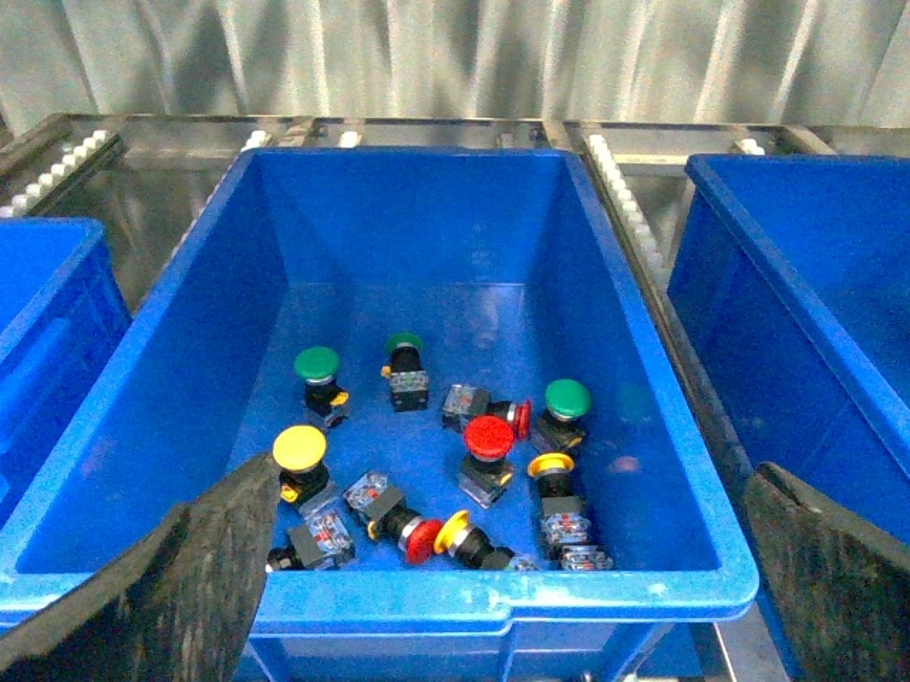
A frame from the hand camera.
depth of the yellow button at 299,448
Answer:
42.4cm
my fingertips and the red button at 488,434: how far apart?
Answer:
35.0cm
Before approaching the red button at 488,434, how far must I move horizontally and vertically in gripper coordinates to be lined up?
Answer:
1.9cm right; 21.2cm down
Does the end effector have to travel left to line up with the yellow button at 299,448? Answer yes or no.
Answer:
yes
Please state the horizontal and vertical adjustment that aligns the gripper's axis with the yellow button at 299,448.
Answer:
12.4cm left; 20.7cm down
